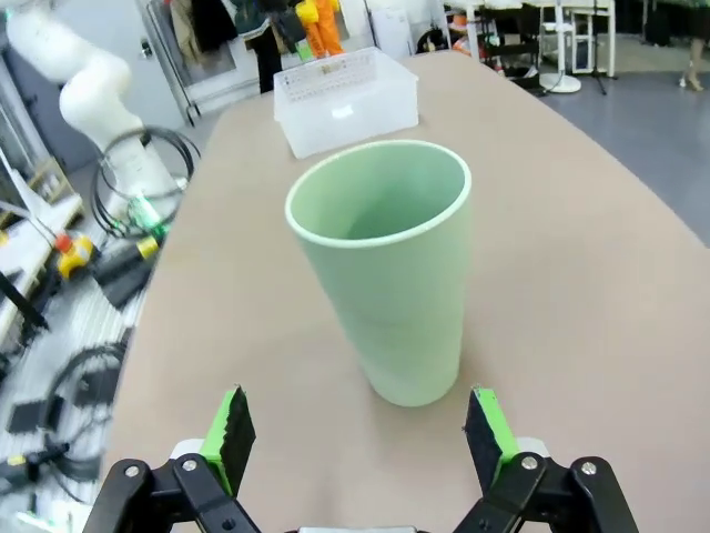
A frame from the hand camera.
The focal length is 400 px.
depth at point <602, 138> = 198.8 centimeters
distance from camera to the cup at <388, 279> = 16.8 centimeters
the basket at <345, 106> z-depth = 51.3 centimeters
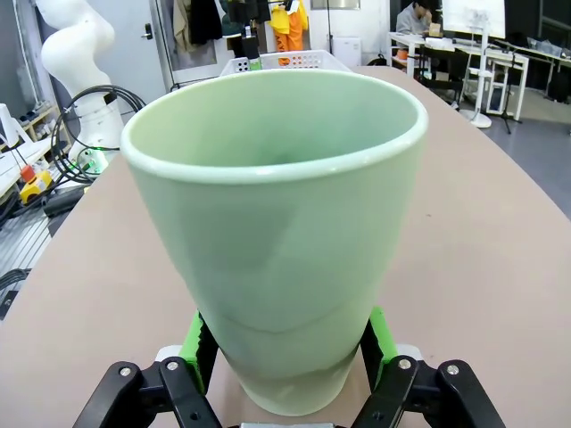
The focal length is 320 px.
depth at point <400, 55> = 266.9 centimeters
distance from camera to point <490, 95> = 249.9 centimeters
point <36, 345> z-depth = 20.3 centimeters
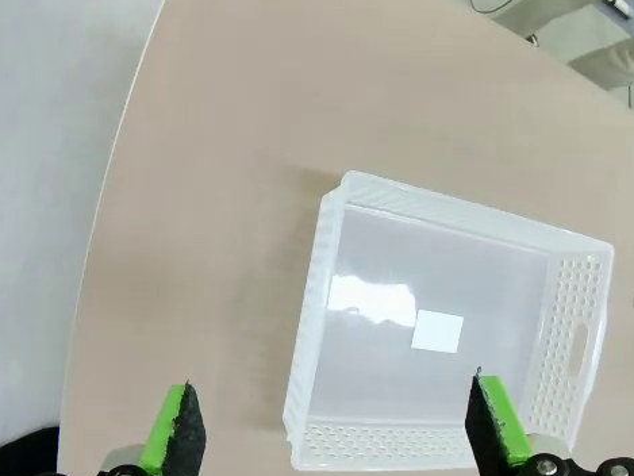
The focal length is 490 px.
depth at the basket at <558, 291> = 46.3 centimeters
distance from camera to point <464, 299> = 44.3 centimeters
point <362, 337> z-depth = 41.3 centimeters
